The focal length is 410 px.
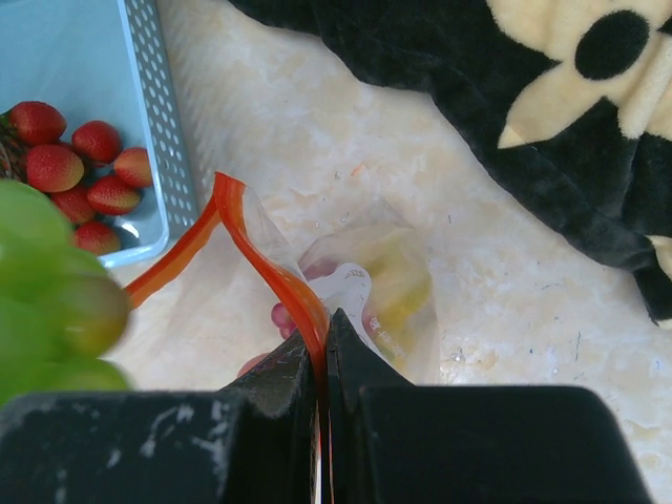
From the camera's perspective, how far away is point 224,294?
0.374 m

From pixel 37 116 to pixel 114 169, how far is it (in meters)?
0.071

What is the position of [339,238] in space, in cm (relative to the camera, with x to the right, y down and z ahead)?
(0.3, -1.4, 35.8)

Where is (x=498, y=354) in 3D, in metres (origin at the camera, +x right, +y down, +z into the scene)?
(0.140, 0.085, 0.352)

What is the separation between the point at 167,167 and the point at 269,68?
0.135 m

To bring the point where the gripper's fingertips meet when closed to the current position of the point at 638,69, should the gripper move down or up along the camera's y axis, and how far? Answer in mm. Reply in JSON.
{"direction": "up", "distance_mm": 117}

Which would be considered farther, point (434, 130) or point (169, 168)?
point (434, 130)

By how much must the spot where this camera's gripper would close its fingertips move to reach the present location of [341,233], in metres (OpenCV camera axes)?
(0.009, -0.039, 0.213)

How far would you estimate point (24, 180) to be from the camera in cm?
32.6

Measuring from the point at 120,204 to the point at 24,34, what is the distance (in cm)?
20.7

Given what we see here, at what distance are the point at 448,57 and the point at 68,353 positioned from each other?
0.939ft

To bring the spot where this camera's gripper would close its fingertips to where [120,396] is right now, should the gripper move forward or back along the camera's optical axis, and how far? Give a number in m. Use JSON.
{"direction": "back", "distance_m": 0.115}

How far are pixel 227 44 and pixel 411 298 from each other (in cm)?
28.4

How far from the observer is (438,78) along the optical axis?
302mm

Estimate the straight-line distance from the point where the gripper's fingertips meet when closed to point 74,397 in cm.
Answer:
11.7

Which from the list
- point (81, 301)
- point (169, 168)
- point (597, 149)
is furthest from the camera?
point (169, 168)

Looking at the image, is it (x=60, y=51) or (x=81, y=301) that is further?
(x=60, y=51)

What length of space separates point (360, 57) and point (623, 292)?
0.290m

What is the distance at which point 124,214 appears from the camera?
0.381 meters

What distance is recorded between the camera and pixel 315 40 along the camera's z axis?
369mm

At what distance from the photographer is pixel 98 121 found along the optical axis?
0.358 meters

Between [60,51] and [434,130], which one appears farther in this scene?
[60,51]

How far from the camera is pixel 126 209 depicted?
1.174 ft

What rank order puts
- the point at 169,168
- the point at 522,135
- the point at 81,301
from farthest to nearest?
the point at 169,168 → the point at 522,135 → the point at 81,301

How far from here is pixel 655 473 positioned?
1.116 ft

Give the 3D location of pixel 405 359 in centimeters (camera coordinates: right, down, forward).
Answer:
(5.8, 8.6, 34.2)

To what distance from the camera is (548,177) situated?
0.951ft
